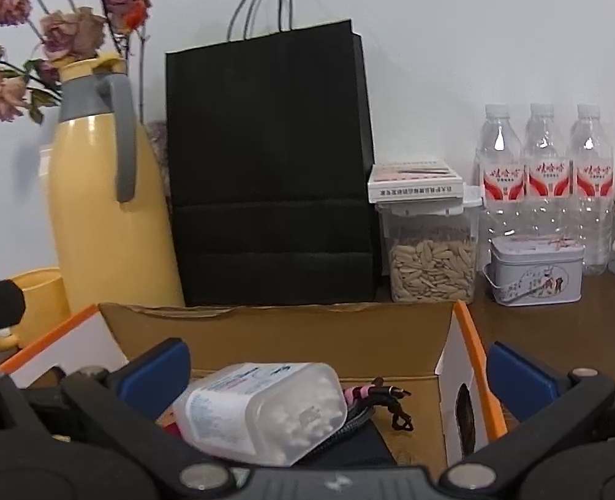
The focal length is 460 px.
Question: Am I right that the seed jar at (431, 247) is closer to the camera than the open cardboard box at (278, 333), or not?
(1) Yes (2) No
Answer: 2

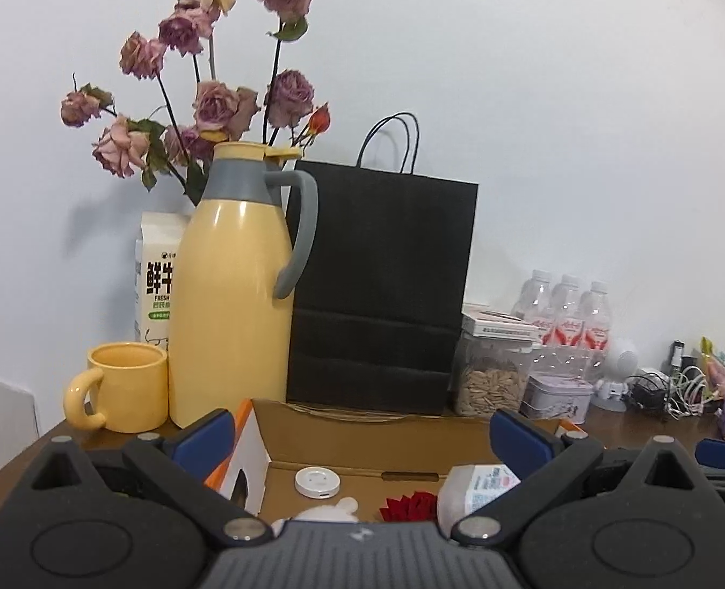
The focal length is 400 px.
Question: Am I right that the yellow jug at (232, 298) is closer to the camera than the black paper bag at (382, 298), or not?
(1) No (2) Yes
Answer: 2

